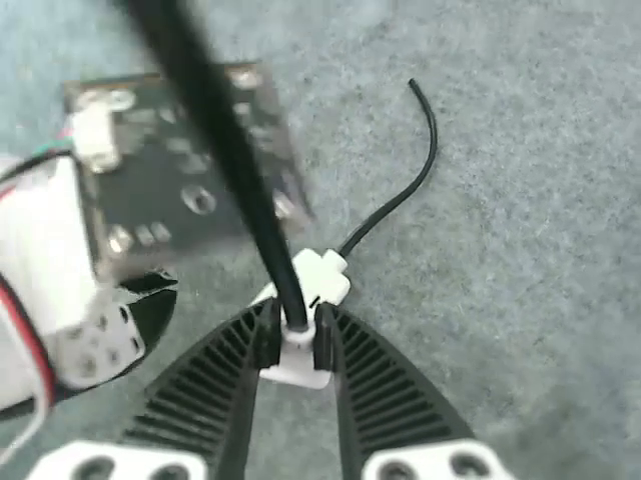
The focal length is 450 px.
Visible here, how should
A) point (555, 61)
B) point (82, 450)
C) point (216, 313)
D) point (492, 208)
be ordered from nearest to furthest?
point (82, 450), point (216, 313), point (492, 208), point (555, 61)

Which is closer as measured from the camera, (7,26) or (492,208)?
(492,208)

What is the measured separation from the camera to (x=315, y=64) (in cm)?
26.4

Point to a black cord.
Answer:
(215, 150)

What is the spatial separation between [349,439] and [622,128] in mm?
252

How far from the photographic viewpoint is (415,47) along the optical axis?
27.0 cm

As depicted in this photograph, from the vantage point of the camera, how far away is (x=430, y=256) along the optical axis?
0.225m

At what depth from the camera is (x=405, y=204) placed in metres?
0.234

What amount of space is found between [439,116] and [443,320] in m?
0.115

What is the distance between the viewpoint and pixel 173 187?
8.2cm

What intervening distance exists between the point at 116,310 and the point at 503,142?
0.208 metres

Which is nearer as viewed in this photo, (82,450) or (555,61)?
(82,450)

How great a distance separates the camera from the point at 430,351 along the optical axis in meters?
0.208

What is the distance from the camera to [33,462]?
7.53 inches

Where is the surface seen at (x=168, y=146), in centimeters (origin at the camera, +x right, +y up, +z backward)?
(-3.0, 1.7, -8.3)

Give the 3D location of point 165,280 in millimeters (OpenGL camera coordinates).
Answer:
(-71, -17, -196)

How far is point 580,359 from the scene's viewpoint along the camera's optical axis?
0.680 feet

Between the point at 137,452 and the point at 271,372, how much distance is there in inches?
2.24
